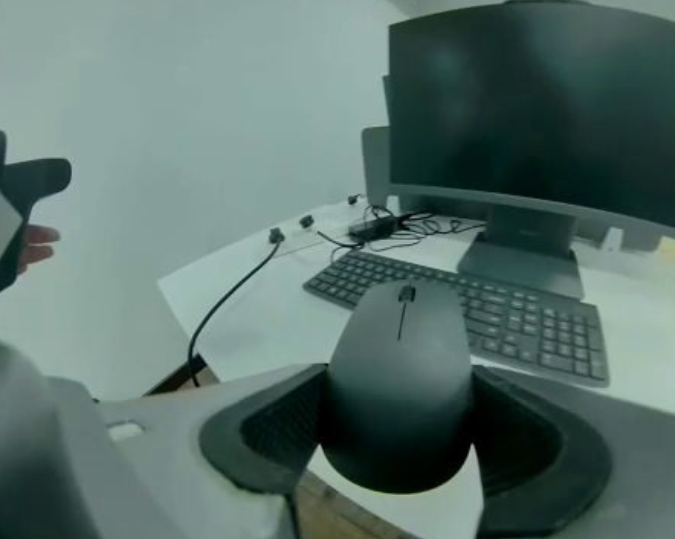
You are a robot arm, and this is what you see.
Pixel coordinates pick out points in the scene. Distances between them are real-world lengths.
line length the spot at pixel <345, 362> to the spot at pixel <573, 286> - 373 mm.
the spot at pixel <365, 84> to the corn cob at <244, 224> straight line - Can't see any corn cob.
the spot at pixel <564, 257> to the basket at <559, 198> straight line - No basket in view.
